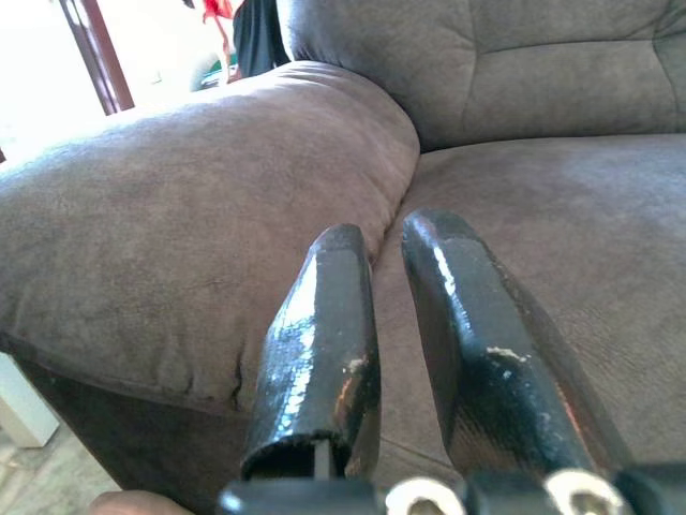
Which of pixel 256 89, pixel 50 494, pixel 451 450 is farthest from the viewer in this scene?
pixel 50 494

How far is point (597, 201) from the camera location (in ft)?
1.220

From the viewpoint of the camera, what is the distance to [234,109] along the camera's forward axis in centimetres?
35.1

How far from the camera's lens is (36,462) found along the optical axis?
77.0 cm

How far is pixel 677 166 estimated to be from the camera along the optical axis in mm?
415

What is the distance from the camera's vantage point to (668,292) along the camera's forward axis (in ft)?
0.902

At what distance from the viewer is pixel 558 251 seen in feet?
1.054

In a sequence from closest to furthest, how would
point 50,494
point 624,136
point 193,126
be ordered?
1. point 193,126
2. point 624,136
3. point 50,494

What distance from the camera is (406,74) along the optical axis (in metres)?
0.614

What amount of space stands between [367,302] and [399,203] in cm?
39.8

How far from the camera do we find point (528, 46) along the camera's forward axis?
0.582 metres

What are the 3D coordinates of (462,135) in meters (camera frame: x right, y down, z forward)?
(0.176, -0.165, 0.624)

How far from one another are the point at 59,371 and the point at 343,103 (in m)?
0.382

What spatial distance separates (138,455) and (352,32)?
1.915ft

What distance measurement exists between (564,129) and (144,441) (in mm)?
618

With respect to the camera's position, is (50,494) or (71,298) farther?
(50,494)

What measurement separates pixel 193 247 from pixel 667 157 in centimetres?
48.0

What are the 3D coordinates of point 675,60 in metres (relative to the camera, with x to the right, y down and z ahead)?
(0.437, -0.245, 0.558)

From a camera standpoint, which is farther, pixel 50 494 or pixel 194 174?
pixel 50 494

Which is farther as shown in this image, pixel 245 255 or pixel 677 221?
pixel 677 221

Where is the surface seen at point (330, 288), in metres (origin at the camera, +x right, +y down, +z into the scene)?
(-0.002, 0.006, 0.067)

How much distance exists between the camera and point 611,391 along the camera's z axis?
24.2cm

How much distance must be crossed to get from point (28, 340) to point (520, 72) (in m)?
0.620
